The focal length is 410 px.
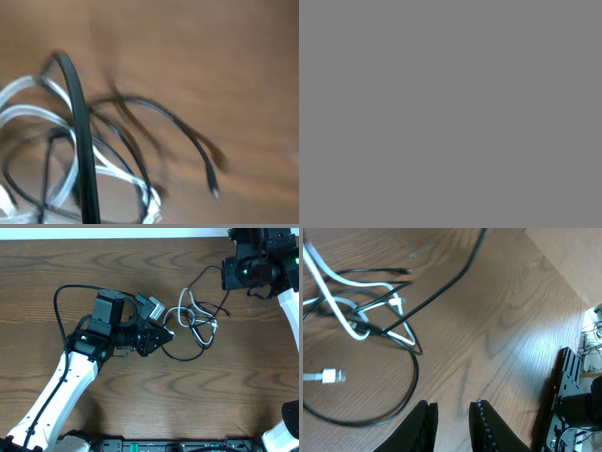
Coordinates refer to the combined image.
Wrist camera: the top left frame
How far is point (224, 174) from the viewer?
387mm

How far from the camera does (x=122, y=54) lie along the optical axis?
39.9cm

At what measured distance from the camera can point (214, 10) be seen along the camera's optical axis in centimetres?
40.4

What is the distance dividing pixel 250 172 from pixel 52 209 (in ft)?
0.621

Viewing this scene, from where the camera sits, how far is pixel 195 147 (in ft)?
1.278

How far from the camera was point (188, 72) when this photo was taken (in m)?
0.398

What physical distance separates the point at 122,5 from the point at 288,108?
184 millimetres

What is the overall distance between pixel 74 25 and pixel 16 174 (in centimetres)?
16.0

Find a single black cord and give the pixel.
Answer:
[80,143]

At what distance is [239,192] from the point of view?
385 mm

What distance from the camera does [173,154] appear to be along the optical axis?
1.275ft

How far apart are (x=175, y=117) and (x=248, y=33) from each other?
0.105 metres

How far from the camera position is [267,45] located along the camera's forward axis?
40.1 centimetres

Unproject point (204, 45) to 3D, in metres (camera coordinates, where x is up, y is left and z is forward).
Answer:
(0.063, -0.051, 0.401)

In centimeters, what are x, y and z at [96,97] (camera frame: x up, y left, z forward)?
(1.4, 5.3, 39.4)
